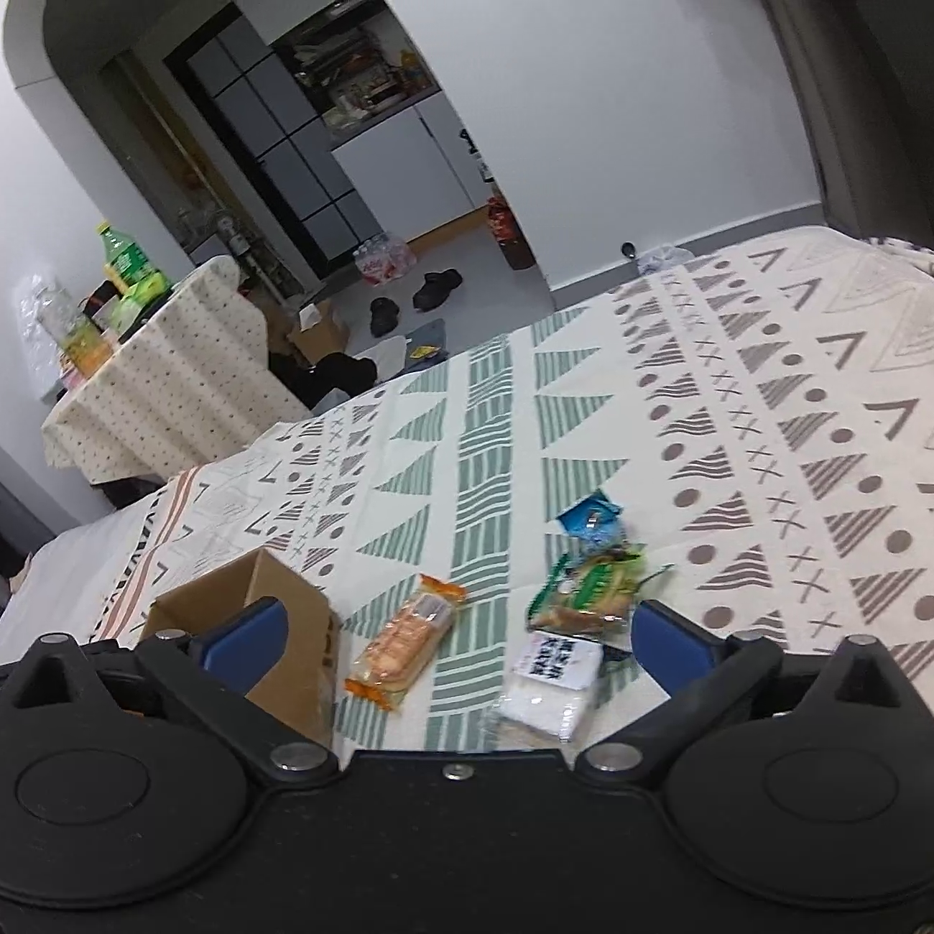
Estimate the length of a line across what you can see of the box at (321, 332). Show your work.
True span: about 20.2 cm
Endpoints: (297, 348), (338, 322)
Span in the image = sqrt((338 - 297)^2 + (348 - 322)^2) = 49 px
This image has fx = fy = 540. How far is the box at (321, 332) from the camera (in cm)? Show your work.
Depth = focal length * true span / span in the image = 540 * 20.2 / 49 = 222.6 cm
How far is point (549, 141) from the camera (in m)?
1.211
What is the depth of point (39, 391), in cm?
144.1
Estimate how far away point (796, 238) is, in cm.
44.1
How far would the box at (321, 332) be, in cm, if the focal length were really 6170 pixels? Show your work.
Depth = focal length * true span / span in the image = 6170 * 20.2 / 49 = 2543.6 cm
